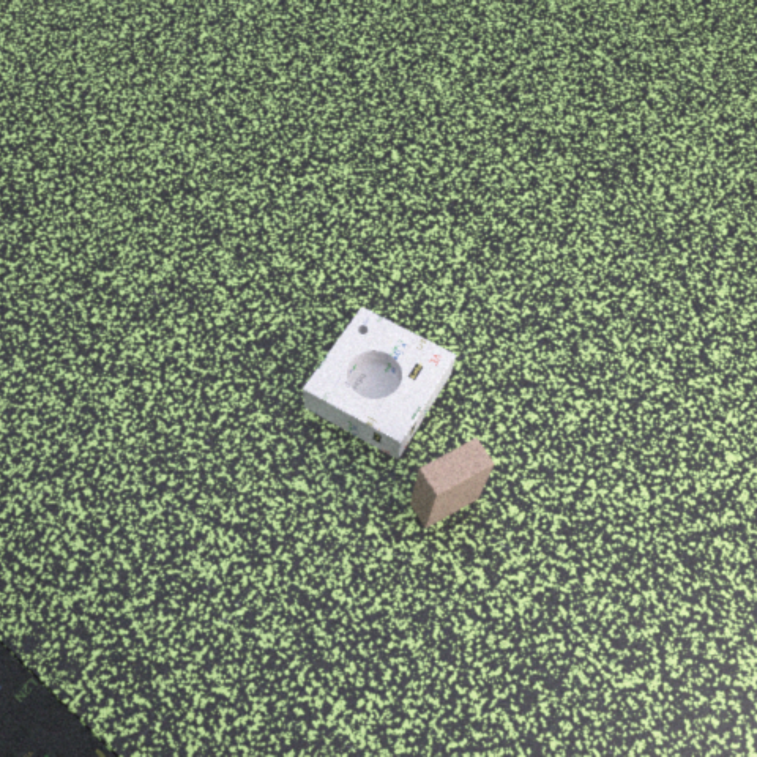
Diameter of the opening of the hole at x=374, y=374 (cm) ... 4.6 centimetres
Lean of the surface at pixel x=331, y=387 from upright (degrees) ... 90 deg
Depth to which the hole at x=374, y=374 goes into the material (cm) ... 2.1 centimetres
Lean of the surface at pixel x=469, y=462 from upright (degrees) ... 90 deg
